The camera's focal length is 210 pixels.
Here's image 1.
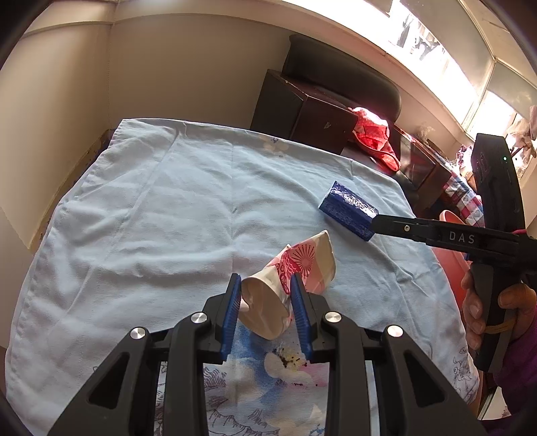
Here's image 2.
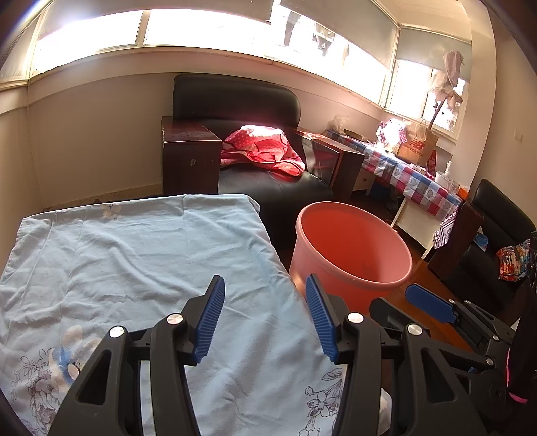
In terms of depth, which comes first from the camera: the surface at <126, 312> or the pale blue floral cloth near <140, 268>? surface at <126, 312>
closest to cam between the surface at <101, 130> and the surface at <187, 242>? surface at <187, 242>
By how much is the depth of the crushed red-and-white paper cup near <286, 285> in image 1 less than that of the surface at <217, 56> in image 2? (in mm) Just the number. 742
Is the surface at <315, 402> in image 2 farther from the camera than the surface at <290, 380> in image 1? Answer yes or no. Yes
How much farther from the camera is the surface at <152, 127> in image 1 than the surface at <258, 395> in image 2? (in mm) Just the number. 102
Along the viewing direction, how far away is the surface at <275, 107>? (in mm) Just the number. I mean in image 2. 1109
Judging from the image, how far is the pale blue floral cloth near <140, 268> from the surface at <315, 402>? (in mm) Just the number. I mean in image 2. 265
